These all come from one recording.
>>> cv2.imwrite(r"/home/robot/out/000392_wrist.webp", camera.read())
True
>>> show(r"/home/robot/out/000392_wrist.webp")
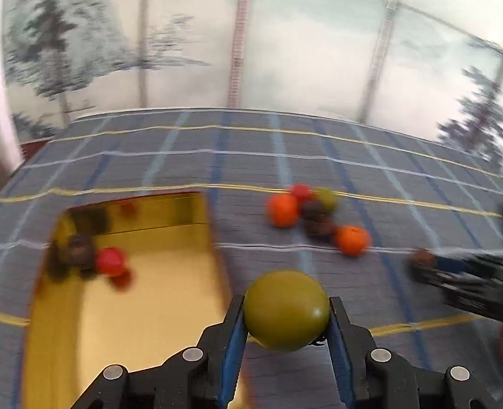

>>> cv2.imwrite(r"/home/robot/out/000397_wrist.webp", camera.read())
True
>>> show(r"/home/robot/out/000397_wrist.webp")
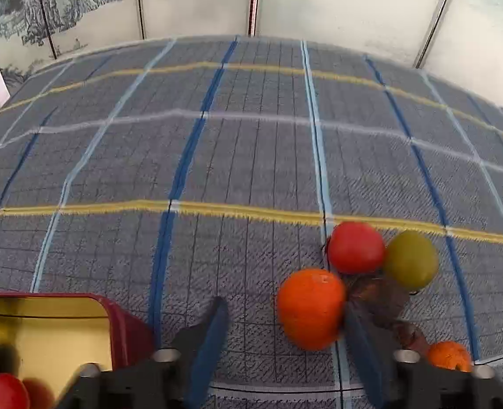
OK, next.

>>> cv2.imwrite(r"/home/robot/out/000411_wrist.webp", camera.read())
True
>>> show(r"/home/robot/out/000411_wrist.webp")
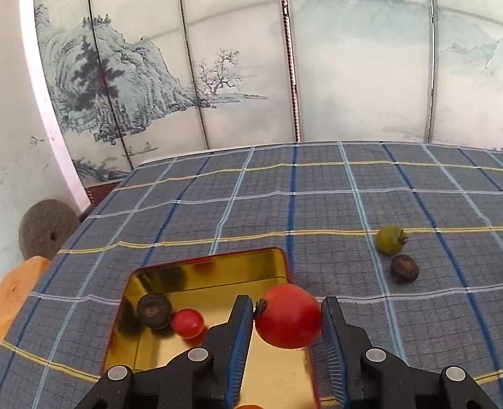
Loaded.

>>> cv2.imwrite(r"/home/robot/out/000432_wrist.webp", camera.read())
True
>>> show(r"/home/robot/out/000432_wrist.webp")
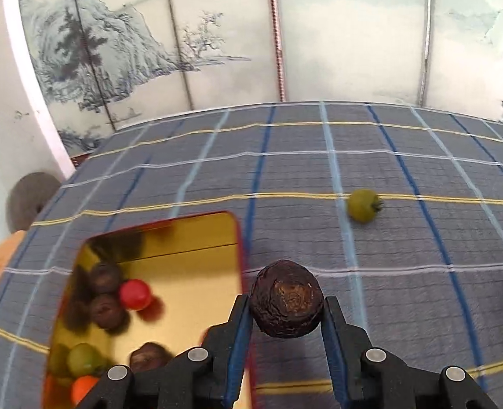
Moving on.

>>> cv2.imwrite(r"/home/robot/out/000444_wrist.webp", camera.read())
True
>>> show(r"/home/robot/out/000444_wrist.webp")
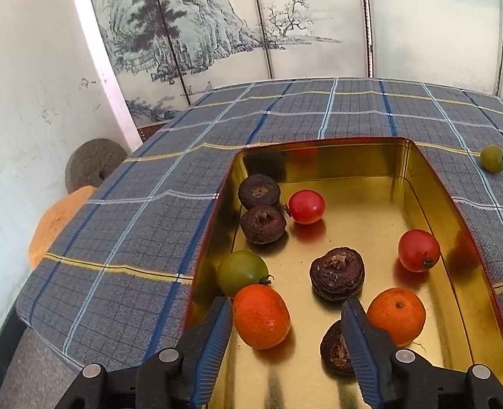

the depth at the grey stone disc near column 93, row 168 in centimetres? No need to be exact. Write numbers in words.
one hundred thirty-nine centimetres
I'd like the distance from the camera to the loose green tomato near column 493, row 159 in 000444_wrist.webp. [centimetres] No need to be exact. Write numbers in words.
twenty-two centimetres
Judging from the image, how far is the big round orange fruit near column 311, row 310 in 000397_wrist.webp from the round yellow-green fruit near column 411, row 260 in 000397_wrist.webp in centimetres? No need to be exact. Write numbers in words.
seven centimetres
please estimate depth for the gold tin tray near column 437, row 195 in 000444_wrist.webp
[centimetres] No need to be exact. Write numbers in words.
eighteen centimetres
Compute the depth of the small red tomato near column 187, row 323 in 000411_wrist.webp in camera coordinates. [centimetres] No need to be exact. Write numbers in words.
twenty-four centimetres
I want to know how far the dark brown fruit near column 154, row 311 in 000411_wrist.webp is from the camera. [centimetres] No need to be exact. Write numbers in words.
twenty-six centimetres
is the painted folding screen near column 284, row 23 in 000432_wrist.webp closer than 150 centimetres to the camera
yes
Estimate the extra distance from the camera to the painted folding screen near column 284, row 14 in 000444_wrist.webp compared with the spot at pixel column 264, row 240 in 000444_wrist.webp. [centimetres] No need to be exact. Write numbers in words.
sixty-eight centimetres
